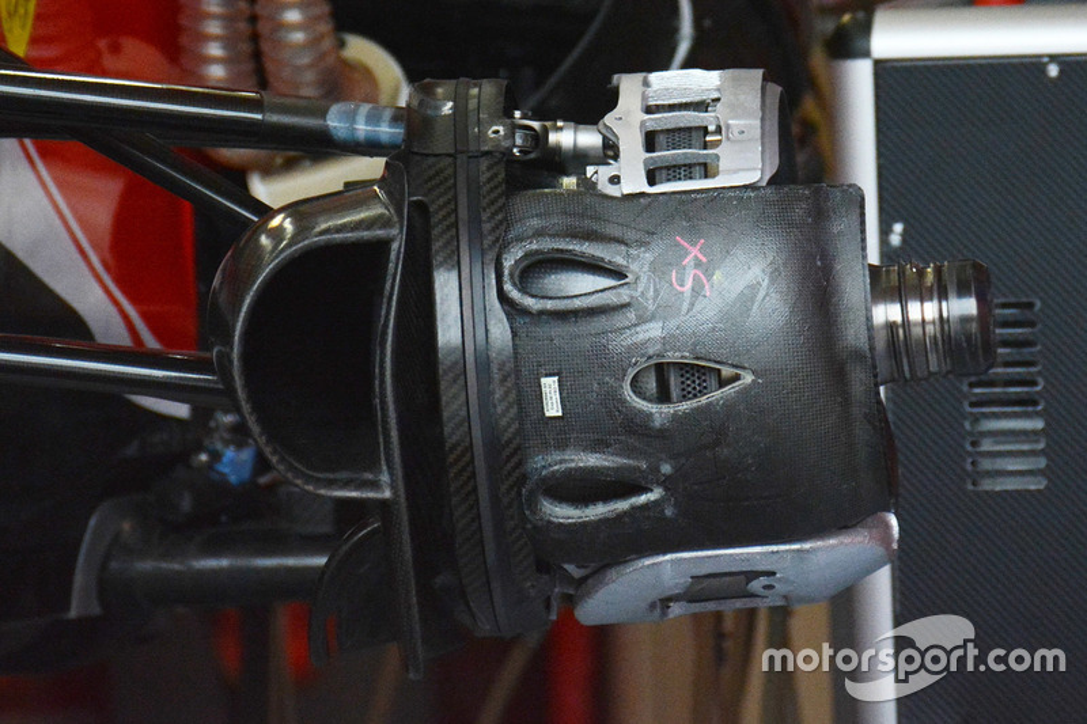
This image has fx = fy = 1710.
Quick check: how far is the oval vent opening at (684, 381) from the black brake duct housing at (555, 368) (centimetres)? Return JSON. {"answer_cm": 7.3}
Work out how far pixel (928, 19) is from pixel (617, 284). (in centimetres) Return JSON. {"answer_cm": 57.8}
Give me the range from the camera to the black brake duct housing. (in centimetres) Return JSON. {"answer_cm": 94.8}
